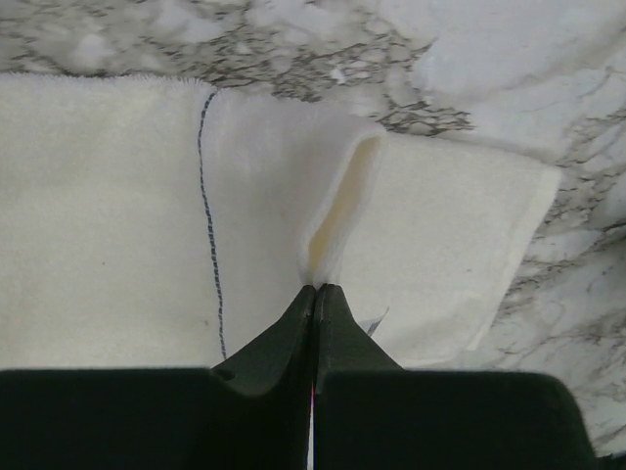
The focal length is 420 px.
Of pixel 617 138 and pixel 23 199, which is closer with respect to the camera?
pixel 23 199

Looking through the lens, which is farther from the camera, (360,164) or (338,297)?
(360,164)

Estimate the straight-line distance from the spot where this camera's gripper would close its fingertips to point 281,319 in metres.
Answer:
0.043

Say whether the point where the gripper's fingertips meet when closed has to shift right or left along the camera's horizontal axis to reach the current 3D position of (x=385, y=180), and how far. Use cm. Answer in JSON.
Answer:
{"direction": "right", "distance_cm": 4.1}

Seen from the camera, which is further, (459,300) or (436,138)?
(459,300)

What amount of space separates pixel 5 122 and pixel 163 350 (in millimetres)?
140

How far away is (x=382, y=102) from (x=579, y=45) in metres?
0.134

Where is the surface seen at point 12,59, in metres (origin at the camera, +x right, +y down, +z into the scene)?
(-0.123, -0.072, 0.182)

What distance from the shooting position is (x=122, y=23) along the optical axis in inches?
7.35

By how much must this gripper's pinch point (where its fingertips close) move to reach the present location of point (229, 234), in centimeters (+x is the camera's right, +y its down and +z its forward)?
(-4.7, -2.1, 8.1)

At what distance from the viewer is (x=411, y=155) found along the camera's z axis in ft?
0.808

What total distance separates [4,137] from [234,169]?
0.321 ft

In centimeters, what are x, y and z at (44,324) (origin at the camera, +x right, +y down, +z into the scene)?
(-14.1, 4.7, 23.1)

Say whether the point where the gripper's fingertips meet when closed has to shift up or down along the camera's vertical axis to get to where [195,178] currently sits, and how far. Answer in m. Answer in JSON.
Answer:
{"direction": "up", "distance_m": 0.049}

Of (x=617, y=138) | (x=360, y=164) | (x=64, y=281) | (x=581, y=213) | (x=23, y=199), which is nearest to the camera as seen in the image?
(x=360, y=164)

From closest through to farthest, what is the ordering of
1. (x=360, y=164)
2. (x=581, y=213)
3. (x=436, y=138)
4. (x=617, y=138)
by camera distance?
(x=360, y=164) < (x=436, y=138) < (x=617, y=138) < (x=581, y=213)

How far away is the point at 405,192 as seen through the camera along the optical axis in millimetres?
256

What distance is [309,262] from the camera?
6.17 inches

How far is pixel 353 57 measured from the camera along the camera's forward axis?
0.713ft

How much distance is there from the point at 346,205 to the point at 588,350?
1.158 ft

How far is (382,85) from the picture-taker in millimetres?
227

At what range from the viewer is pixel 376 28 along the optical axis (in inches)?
8.44

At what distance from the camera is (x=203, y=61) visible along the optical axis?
7.89 inches

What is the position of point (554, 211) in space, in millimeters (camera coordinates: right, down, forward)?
(177, -18, 299)

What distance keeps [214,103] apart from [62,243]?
102mm

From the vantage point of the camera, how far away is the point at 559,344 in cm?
36.7
